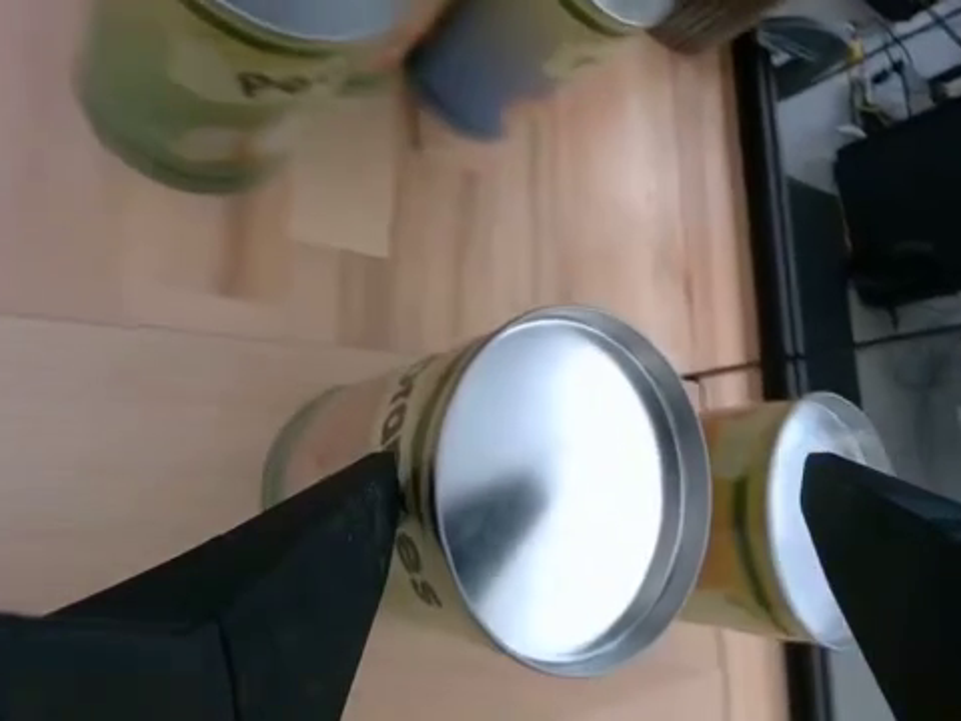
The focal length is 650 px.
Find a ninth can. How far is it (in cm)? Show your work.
Position in the image: (539, 427)
Edge pixels: (399, 613), (642, 339)
Apparent size = sqrt((642 - 399)^2 + (613 - 339)^2) = 366 px
Actual size: about 7.5 cm
Depth = focal length * actual size / apparent size = 650 * 7.5 / 366 = 13.3 cm
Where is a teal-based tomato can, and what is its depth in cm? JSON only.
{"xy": [209, 73], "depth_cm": 16.1}
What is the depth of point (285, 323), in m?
0.233
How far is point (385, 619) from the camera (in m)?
0.198
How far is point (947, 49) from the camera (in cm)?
280.3
